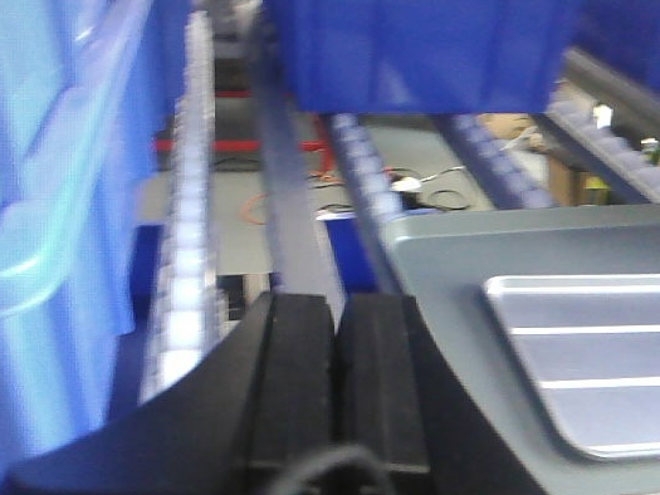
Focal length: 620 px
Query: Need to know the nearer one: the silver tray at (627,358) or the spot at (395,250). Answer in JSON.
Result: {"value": "silver tray at (627,358)"}
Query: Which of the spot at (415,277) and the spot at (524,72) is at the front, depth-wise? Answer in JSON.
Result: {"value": "spot at (415,277)"}
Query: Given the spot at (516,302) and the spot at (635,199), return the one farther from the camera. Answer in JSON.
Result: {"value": "spot at (635,199)"}
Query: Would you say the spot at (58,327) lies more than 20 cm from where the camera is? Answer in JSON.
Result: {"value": true}
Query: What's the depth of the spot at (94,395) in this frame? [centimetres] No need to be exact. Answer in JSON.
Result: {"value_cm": 32}
